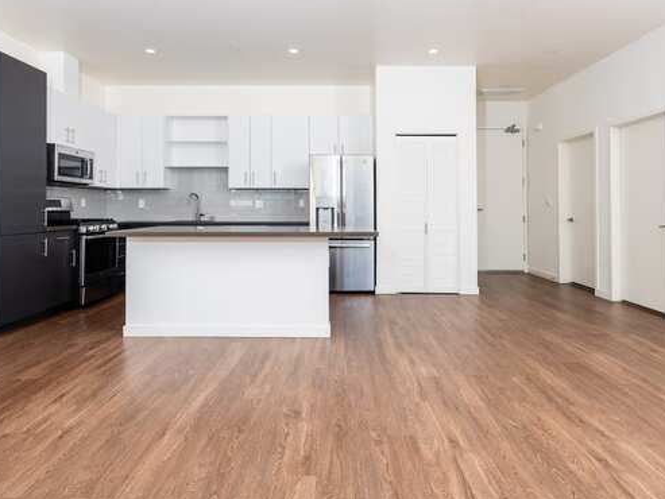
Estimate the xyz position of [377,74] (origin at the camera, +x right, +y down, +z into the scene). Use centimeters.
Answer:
(53, -212, 631)

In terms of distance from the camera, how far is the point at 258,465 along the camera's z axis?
197cm

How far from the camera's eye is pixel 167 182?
22.7 feet

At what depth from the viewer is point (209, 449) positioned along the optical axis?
2.09m

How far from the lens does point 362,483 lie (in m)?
1.87

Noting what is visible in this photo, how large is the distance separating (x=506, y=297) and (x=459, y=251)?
754mm

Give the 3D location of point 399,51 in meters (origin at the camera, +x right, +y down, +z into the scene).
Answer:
(0.73, -2.17, 5.72)

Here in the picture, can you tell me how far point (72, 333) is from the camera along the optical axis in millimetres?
4160

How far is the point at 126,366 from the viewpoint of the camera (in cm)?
325

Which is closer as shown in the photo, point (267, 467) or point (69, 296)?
point (267, 467)

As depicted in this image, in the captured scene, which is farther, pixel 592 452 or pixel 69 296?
pixel 69 296

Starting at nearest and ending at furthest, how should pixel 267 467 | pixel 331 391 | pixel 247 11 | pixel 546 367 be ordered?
pixel 267 467 → pixel 331 391 → pixel 546 367 → pixel 247 11

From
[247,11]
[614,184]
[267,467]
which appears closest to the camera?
[267,467]

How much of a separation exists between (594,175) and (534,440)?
503 cm

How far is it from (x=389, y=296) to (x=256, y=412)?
13.1 feet

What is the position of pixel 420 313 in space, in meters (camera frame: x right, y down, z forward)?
(0.86, 0.63, 5.21)

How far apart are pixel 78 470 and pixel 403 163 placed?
206 inches

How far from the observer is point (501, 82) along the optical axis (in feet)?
23.6

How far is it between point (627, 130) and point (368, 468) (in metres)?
5.27

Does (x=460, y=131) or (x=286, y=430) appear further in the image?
(x=460, y=131)

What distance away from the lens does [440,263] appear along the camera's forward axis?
646 centimetres

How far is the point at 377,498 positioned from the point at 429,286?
4.82 meters

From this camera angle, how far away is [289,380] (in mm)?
3017
